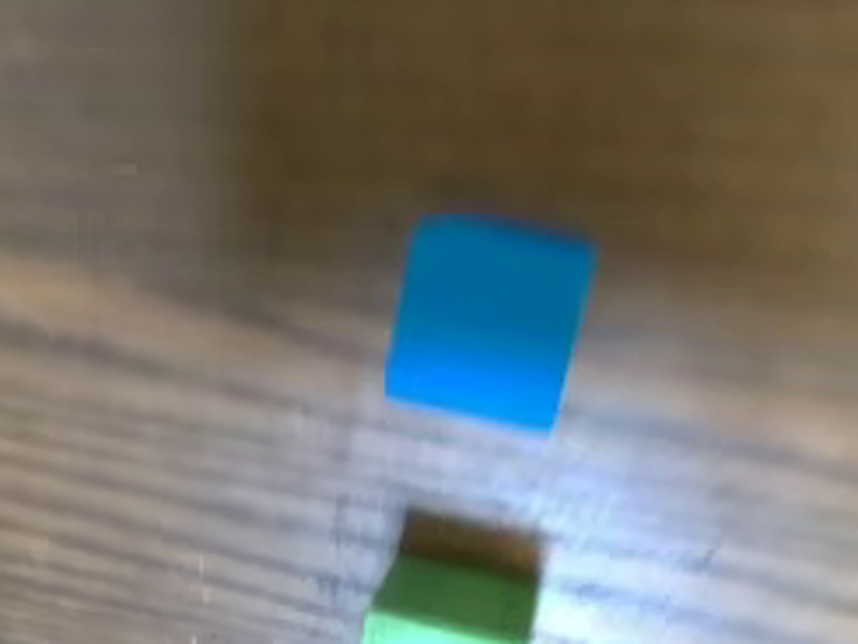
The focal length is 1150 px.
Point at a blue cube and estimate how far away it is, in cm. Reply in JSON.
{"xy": [492, 271], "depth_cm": 16.9}
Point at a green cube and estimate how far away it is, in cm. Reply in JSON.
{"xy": [453, 610], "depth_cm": 18.3}
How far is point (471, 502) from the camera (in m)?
0.199
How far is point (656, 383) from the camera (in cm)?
19.2
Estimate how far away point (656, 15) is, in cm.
18.4
